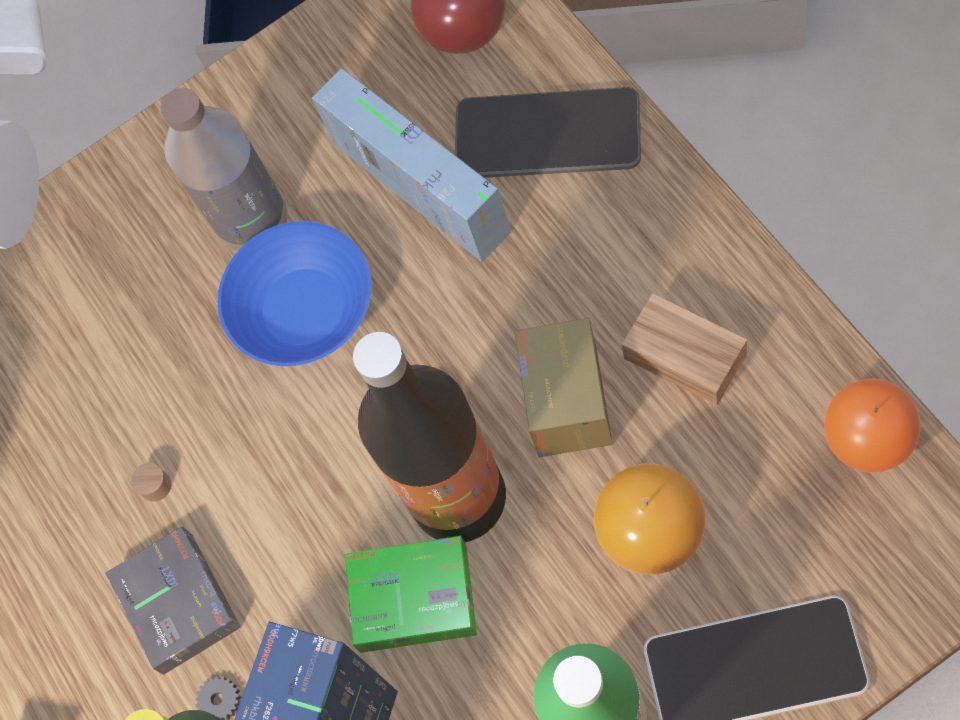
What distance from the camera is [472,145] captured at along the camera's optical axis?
4.512ft

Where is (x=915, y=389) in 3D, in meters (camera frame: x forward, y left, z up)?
(2.177, -0.579, -0.039)

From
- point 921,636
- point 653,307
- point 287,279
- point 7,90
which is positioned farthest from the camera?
point 7,90

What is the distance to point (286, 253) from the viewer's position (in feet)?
4.458

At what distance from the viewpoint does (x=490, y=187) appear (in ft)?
4.189

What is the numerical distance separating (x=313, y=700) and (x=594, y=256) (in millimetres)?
459

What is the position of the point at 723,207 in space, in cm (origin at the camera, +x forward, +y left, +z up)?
(132.9, -19.8, 12.4)

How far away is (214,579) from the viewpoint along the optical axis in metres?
1.271

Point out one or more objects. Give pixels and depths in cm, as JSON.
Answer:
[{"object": "bottle", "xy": [587, 686], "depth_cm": 102.2}, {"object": "bowl", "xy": [294, 293], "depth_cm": 135.5}]

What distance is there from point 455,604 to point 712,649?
19.1 cm

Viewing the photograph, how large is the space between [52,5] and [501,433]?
163.5 cm

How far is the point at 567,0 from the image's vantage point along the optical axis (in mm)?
2394

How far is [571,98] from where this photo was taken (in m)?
1.377

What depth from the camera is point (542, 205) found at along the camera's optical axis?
1.354m

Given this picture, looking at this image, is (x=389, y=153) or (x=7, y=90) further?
(x=7, y=90)

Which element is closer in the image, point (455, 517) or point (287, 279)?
point (455, 517)

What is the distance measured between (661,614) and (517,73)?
1.591ft

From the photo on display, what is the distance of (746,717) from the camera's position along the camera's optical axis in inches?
46.12
